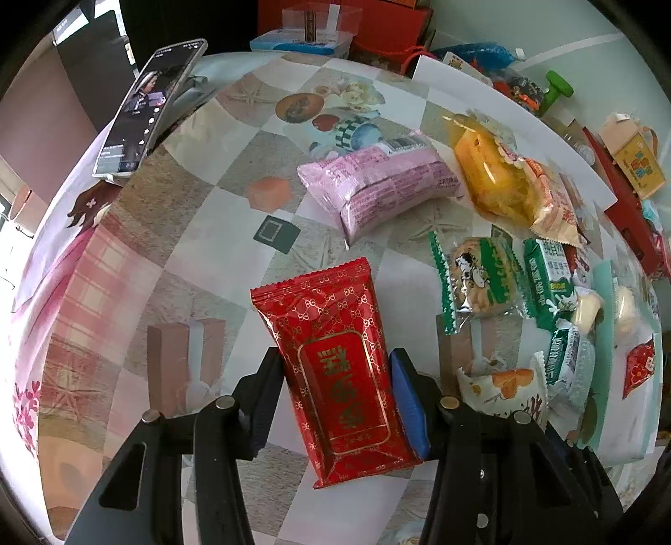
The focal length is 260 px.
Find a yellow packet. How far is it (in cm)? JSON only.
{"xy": [491, 176], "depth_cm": 15.1}
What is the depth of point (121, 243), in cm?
11.0
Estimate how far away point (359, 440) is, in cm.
10.8
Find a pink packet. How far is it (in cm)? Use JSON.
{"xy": [378, 189], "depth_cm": 13.3}
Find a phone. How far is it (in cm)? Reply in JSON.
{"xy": [147, 109], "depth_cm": 14.0}
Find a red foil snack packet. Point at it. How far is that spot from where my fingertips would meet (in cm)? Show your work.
Where the fingertips would meet: at (333, 355), depth ≈ 13.1 cm
Red foil snack packet: at (319, 319), depth ≈ 11.9 cm
Ahead = object depth − fingertip depth = 11.9 − 13.1 = -1.2 cm
Right of the fingertips ≈ -0.7 cm
Down from the fingertips ≈ -2.0 cm
Distance = √(ahead² + right² + down²) = √((-1.2)² + (-0.7)² + (-2.0)²) = 2.4 cm
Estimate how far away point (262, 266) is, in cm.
14.5
